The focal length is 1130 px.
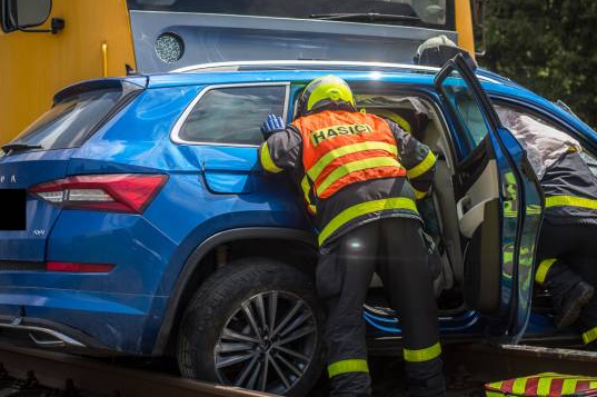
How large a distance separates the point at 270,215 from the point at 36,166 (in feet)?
3.80

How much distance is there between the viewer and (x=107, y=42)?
704cm

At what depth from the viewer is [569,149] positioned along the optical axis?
6227mm

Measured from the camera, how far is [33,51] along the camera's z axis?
766 cm

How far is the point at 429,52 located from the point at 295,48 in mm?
901

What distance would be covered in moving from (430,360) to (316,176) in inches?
41.7

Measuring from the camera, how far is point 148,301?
5.21 m

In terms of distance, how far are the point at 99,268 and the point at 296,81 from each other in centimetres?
150

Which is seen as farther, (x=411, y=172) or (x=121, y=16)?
(x=121, y=16)

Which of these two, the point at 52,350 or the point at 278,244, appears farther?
the point at 52,350

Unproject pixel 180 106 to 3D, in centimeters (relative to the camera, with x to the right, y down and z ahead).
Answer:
(-57, -45, 554)

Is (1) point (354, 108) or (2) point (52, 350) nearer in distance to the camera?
(1) point (354, 108)

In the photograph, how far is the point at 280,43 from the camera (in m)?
7.53

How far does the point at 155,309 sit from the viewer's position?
5225 mm

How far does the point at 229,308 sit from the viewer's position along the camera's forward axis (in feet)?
17.6

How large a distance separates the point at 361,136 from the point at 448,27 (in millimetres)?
3034

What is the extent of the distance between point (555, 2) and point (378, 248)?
58.5 feet

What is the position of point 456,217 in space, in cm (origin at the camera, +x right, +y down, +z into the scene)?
(84, 10, 602)

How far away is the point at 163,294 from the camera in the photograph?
5.24 metres

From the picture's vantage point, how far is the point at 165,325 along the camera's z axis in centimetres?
526

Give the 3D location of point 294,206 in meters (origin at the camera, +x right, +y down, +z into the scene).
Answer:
(-0.02, 0.04, 5.65)
